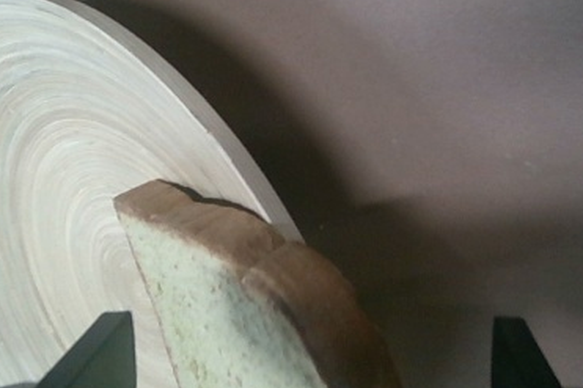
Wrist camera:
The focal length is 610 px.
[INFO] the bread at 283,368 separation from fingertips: 14 millimetres
